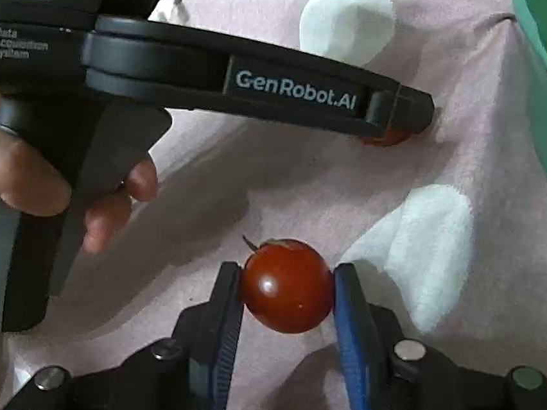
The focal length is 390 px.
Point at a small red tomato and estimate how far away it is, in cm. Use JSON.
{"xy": [287, 282], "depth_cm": 10.8}
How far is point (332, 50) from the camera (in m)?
0.252
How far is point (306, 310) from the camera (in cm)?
10.7
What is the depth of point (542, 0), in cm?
14.6
